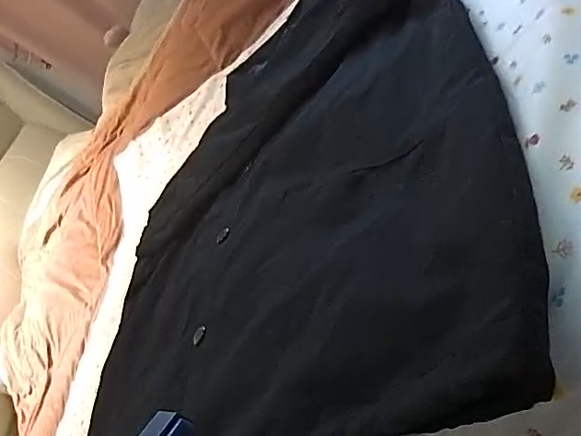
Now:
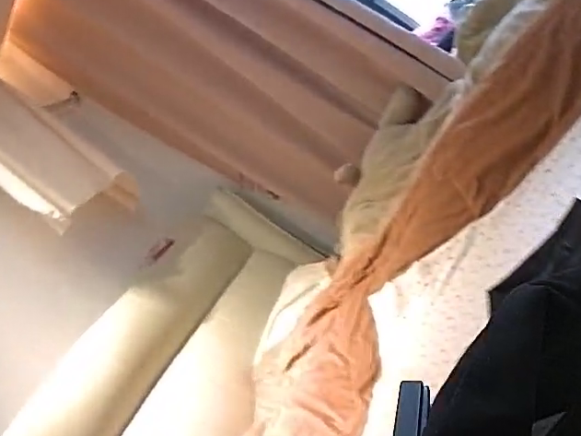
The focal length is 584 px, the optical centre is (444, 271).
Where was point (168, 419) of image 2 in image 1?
out of view
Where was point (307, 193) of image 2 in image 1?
[79, 60]
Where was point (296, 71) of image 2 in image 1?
out of view
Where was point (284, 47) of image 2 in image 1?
out of view
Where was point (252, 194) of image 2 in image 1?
[26, 64]
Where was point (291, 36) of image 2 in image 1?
out of view
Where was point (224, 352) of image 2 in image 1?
out of view
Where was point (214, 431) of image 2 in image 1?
out of view
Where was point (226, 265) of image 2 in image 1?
out of view
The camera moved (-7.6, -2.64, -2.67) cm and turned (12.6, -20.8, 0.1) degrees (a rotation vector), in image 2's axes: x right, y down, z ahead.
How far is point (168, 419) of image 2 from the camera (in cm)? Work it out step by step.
Same point in image 1: out of view, so can't triangulate
Depth by eye ≈ 154.8 cm
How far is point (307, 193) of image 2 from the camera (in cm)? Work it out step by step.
Same point in image 1: (79, 60)
Lens distortion: too large to triangulate
Depth by eye ≈ 235.4 cm
